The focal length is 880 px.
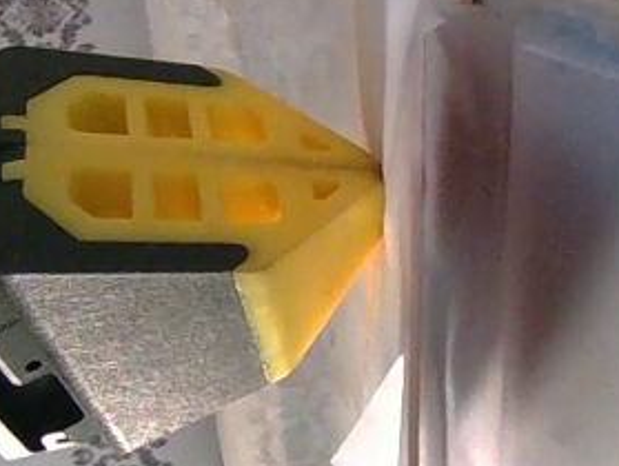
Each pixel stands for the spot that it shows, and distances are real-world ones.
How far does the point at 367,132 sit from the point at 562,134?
78 mm

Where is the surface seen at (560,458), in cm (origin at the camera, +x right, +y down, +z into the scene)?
(3.4, 3.1, 11.5)

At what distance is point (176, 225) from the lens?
0.462 feet

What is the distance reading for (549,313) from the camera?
4.37 inches

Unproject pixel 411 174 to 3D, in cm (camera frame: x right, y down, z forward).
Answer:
(1.8, -1.0, 15.0)

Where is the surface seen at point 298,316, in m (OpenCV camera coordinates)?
(-0.002, 0.014, 0.152)

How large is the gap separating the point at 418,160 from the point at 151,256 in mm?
46

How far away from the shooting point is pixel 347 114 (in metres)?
0.193

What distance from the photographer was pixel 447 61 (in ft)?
0.425

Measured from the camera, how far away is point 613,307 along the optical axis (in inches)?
3.79

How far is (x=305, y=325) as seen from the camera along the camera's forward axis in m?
0.156

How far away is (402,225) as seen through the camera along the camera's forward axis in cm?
15.9

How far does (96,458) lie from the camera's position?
2.234 feet

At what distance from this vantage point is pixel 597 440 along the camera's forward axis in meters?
0.104

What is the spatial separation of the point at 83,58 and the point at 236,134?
3.0 cm

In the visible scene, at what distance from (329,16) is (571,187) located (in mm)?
104
